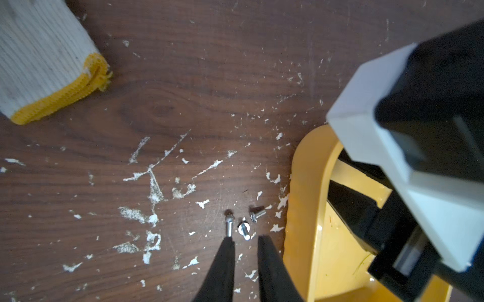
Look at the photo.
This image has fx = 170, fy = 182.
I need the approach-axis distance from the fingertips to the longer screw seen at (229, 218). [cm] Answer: Close to 5.7cm.
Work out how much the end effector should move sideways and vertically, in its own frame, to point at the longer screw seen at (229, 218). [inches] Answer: It's 0.5in to the left and 1.7in down.
